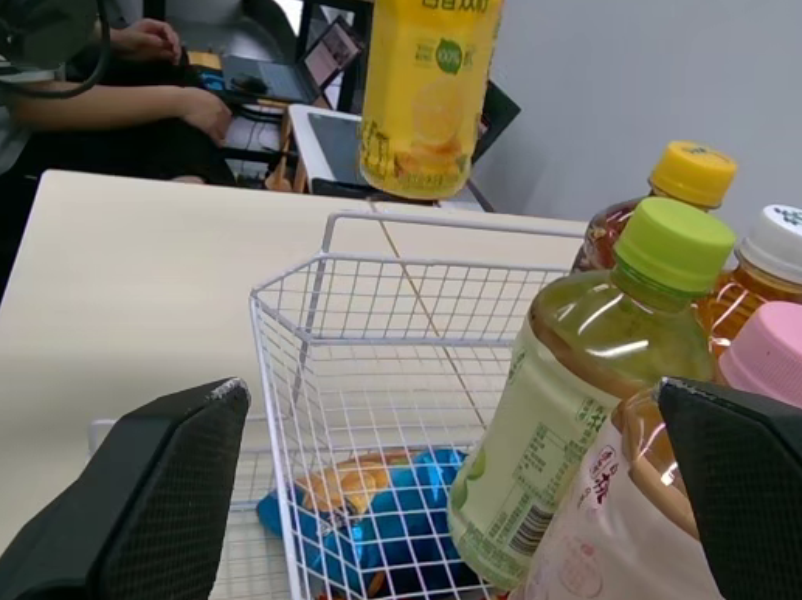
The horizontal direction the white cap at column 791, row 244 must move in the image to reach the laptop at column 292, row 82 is left.
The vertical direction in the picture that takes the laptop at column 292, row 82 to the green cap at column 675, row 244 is down.
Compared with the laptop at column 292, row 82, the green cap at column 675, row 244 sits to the right in the photo.
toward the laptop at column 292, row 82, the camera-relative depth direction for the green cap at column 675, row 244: farther
